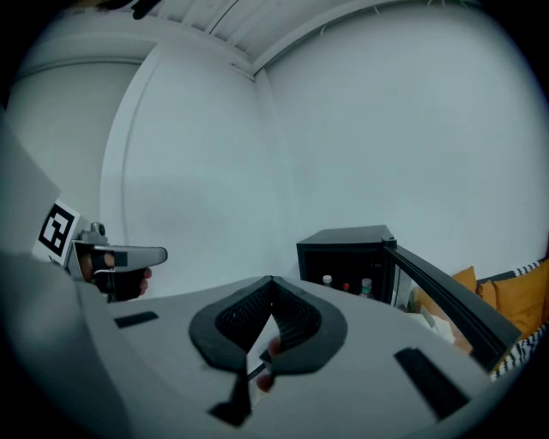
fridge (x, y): (343, 249)
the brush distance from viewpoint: no brush in this image
